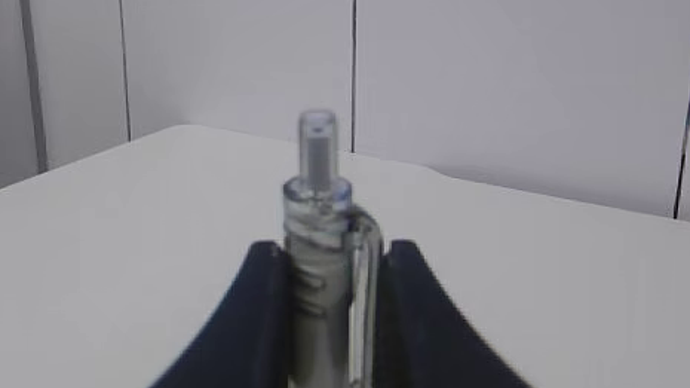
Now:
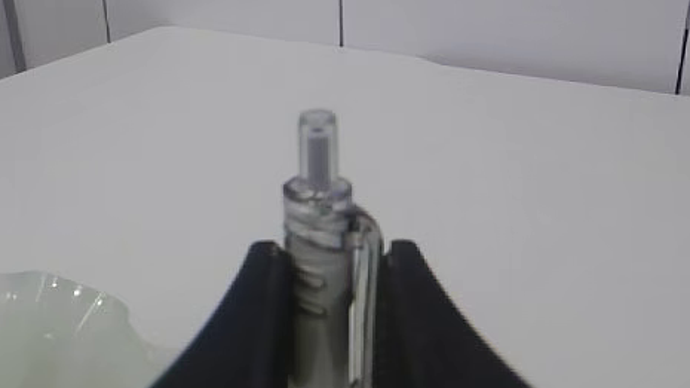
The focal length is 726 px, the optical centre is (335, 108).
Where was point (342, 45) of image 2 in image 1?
[353, 151]
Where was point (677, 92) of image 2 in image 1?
[675, 217]
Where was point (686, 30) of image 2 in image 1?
[682, 155]
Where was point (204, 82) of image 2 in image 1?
[220, 186]
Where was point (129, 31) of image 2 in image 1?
[149, 130]
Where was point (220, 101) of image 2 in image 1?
[235, 208]
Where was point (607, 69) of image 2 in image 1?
[608, 188]
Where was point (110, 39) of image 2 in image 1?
[130, 133]
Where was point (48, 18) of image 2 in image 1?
[72, 110]
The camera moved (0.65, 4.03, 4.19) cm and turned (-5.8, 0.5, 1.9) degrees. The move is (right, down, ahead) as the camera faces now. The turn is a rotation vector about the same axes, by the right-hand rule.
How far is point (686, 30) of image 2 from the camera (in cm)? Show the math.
In image 1: (682, 155)
Lens distortion: small
With the camera's turn undone = (682, 155) rotated by (5.8, -0.5, -1.9) degrees = (674, 70)
Disparity in y = 70 - 30 = 40 px
Pixels from centre = 70 - 108 = -38 px
Depth = (focal length * move down - pixels from centre * move ahead) / disparity = (726 * 4.03 - (-38) * 4.19) / 40 = (2925.78 - (-159.22)) / 40 = 3085 / 40 = 77.1 cm
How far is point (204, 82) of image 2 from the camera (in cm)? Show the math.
In image 1: (220, 186)
Lens distortion: small
With the camera's turn undone = (220, 186) rotated by (5.8, -0.5, -1.9) degrees = (216, 116)
Disparity in y = 116 - 82 = 34 px
Pixels from centre = 116 - 108 = 8 px
Depth = (focal length * move down - pixels from centre * move ahead) / disparity = (726 * 4.03 - 8 * 4.19) / 34 = (2925.78 - 33.52) / 34 = 2892.26 / 34 = 85.1 cm
